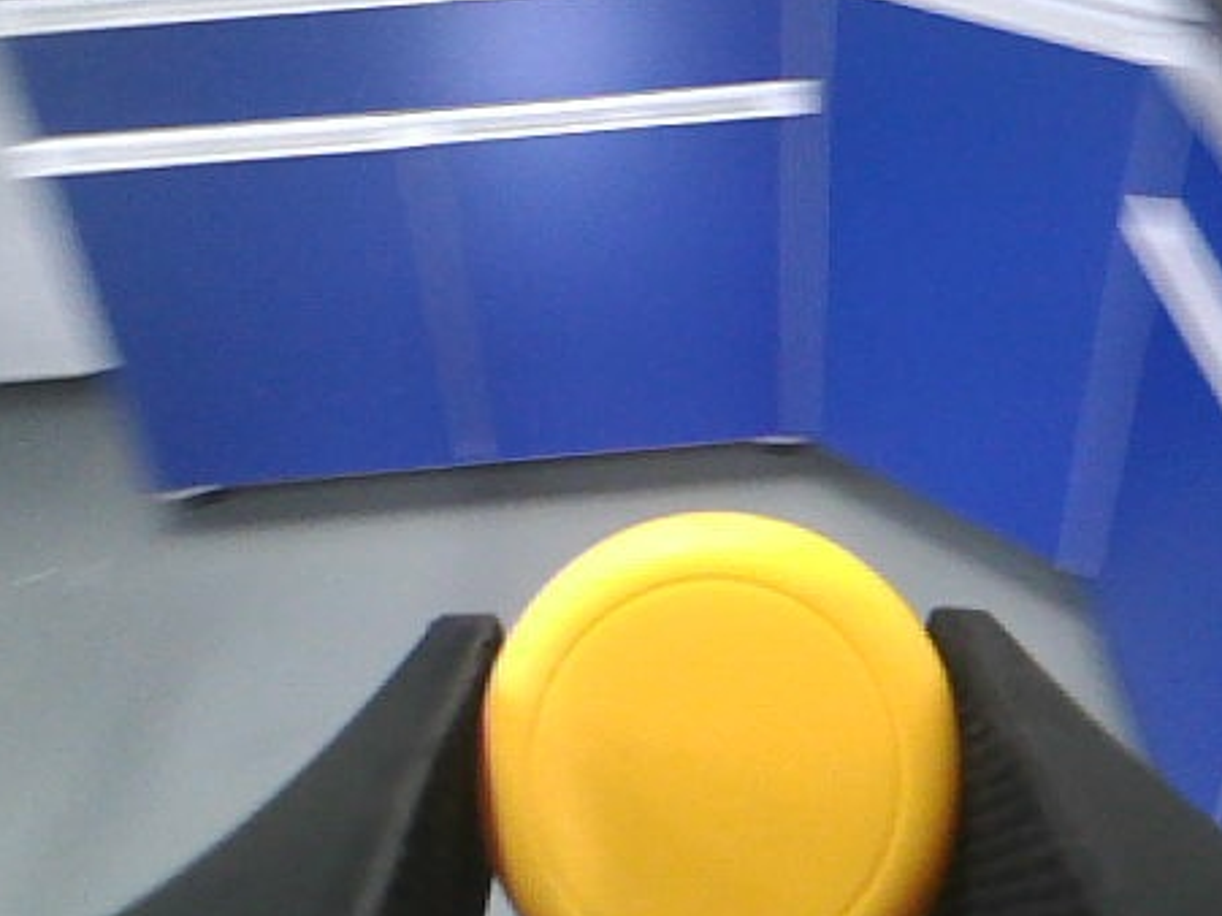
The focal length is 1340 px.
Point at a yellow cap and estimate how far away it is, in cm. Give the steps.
Location: (722, 741)
Endpoints: (486, 769), (957, 769)
Size in pixels = 957 − 486 = 471 px
Real size ≈ 3.5 cm
Depth = focal length × real size / size in pixels = 1340 × 3.5 / 471 = 10.0 cm
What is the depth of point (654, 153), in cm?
137.5
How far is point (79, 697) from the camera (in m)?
1.45
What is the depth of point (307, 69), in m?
1.29
